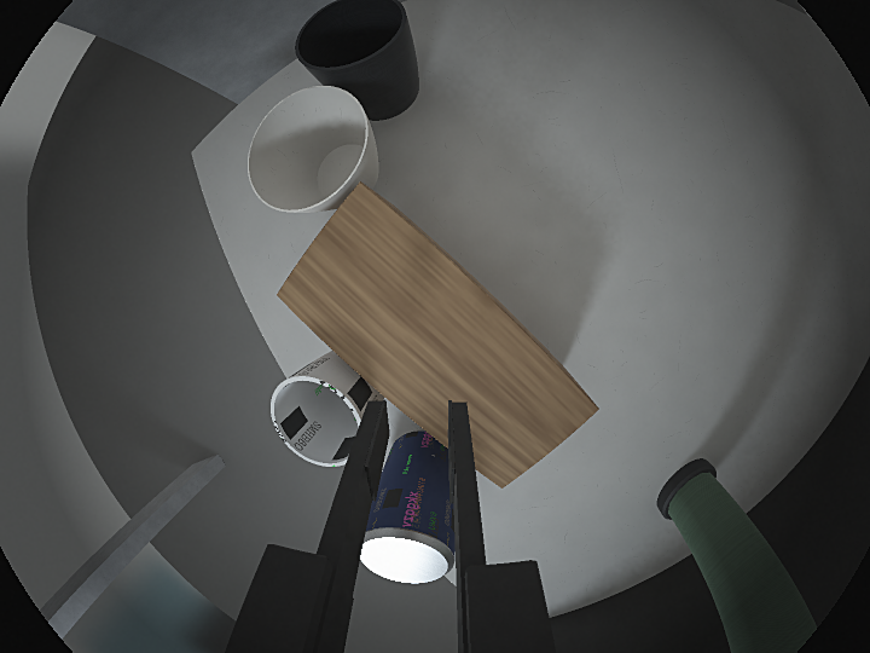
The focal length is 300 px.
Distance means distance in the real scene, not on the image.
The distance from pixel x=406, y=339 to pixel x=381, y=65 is 16.5 centimetres.
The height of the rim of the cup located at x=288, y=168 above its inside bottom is 7.5 centimetres.
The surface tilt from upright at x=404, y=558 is 90°.
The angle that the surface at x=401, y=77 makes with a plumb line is 2°.
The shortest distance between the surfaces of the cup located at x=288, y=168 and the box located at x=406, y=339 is 0.6 centimetres.
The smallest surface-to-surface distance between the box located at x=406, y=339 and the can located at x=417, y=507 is 3.4 centimetres.
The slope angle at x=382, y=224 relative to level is 0°.
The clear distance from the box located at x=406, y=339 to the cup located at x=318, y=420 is 0.7 centimetres.
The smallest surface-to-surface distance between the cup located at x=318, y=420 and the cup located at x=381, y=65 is 17.7 centimetres.
